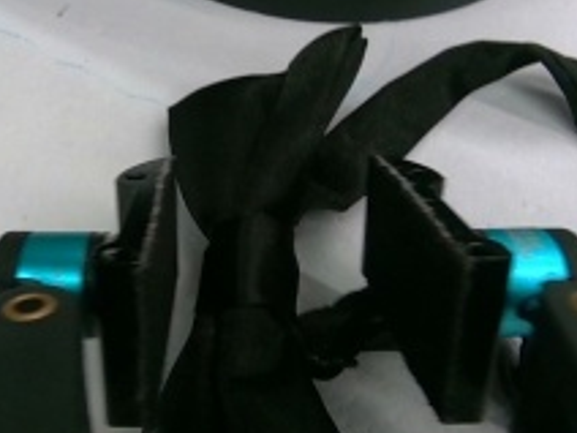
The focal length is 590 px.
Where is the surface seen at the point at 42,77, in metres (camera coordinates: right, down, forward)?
(-0.058, -0.033, 0.132)

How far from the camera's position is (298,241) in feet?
0.371

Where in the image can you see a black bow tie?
[259,137]

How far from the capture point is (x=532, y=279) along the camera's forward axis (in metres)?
0.075

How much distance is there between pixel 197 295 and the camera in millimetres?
96

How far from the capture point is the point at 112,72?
0.134 metres

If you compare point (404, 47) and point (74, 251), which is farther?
point (404, 47)

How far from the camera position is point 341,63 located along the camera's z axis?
10.7cm

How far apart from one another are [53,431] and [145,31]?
0.115 metres

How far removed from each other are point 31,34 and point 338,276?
94 mm

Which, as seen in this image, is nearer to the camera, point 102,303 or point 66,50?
point 102,303

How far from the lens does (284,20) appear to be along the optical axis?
14.6 cm

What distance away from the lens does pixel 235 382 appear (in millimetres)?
74

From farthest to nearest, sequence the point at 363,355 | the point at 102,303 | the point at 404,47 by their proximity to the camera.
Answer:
1. the point at 404,47
2. the point at 363,355
3. the point at 102,303

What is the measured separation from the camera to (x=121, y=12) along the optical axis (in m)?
0.143

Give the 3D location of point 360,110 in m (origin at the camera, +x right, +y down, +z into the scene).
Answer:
(0.013, -0.020, 0.113)

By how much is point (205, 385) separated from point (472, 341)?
33 millimetres

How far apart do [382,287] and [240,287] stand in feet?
0.077
